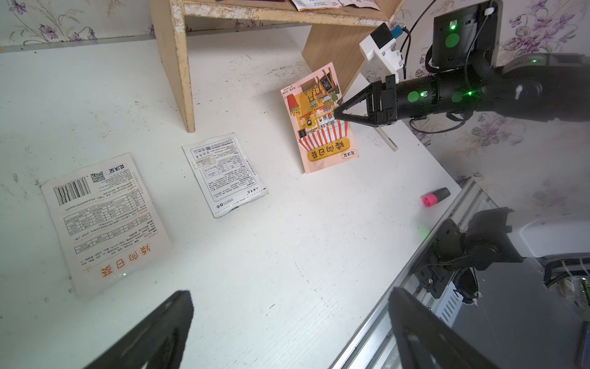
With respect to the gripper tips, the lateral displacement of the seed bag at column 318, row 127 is 5.3 cm to the right.
